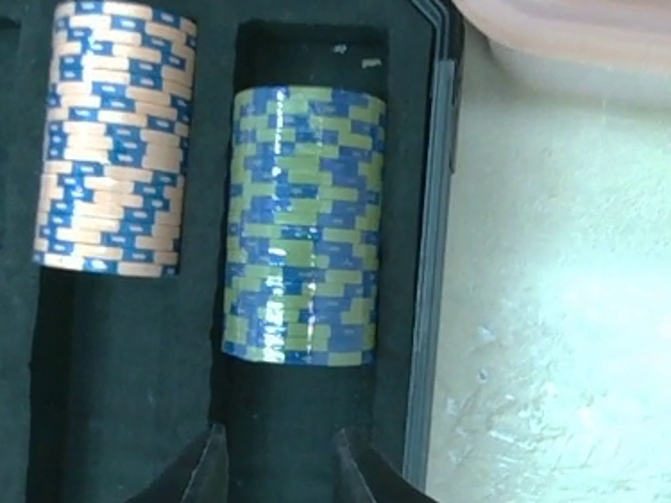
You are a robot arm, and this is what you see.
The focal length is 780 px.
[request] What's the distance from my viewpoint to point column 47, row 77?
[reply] Seen from the camera, point column 47, row 77 lies at a depth of 211 millimetres.
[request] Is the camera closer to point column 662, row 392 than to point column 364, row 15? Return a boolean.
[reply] False
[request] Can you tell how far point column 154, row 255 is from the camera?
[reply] The z-distance from the camera to point column 154, row 255 is 198 millimetres.
